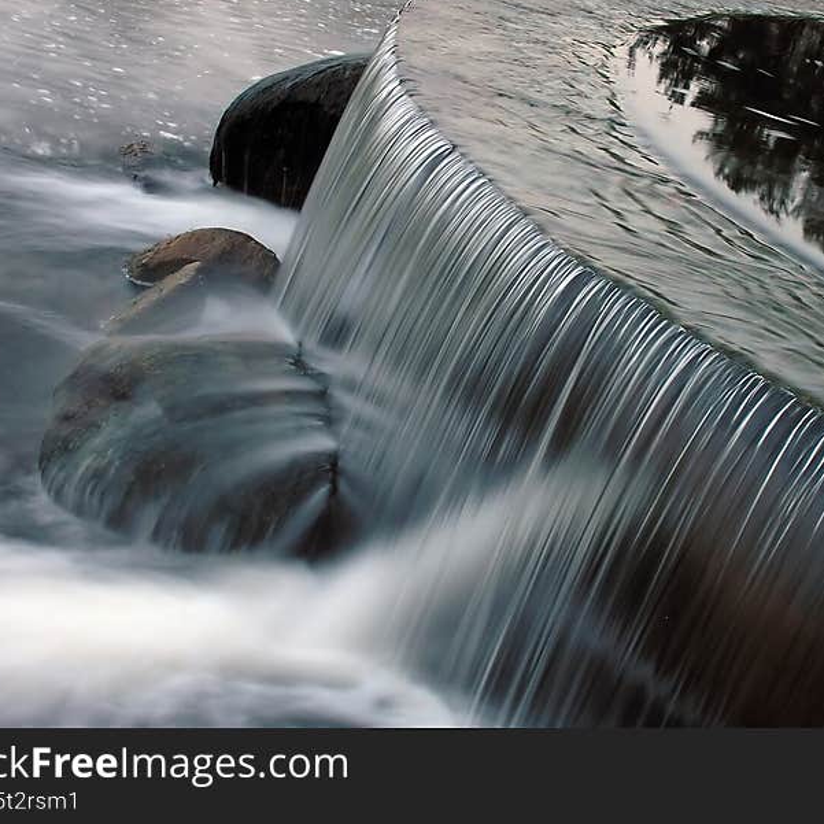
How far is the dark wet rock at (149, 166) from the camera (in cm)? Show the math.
Endpoints: (121, 166), (169, 166)
True size ≈ 20.7 cm
Size in pixels = 169 − 121 = 48 px
Focal length ≈ 1520 px
Distance = focal length × true size ÷ size in pixels = 1520 × 20.7 ÷ 48 = 655.5 cm
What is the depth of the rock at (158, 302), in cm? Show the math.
Endpoints: (109, 335), (200, 262)
True size ≈ 36.4 cm
Size in pixels = √((200 − 109)² + (335 − 262)²) = 117 px
Distance = focal length × true size ÷ size in pixels = 1520 × 36.4 ÷ 117 = 472.9 cm
